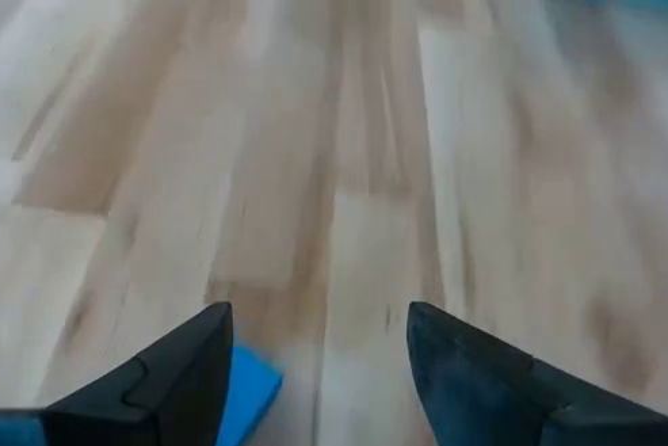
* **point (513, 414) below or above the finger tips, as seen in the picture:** below
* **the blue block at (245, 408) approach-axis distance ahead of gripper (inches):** 0.3
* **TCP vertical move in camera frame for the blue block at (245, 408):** down
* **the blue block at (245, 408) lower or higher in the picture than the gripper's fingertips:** lower
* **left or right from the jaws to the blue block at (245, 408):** left
